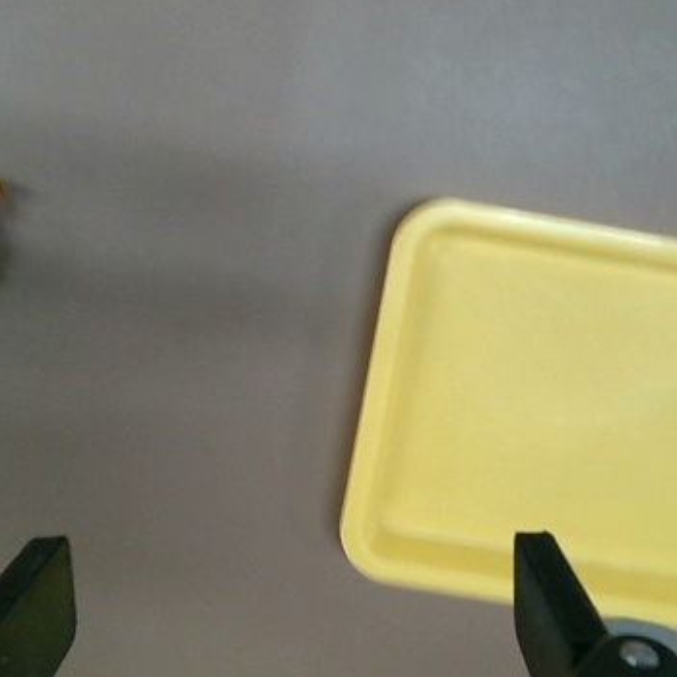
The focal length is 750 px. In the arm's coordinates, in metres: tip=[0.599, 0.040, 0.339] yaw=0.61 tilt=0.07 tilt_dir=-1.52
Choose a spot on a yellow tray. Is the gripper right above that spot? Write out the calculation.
Yellow tray: at (660, 402)
Going straight down, the gripper lands at: (341, 274)
Gap right in the picture ≈ 0.217 m
Gap up in the picture ≈ -0.092 m
Picture right, in the arm's axes = (cos(yaw), sin(yaw)) = (cos(0.61), sin(0.61)) = (0.820, 0.573)
Picture up, in the arm's axes = (-sin(yaw), cos(yaw)) = (-0.573, 0.820)
Move = gap right · picture right + gap up · picture up = 0.217 · (0.820, 0.573) + (-0.092) · (-0.573, 0.820) = (0.231, 0.049) m
Goal = tip + move = (0.599, 0.040) + (0.231, 0.049) = (0.830, 0.089) m
Distance to move = √(0.231² + 0.049²) = 0.236 m
Lined up (within 0.02 m)? 0.236 ≥ 0.02, so no
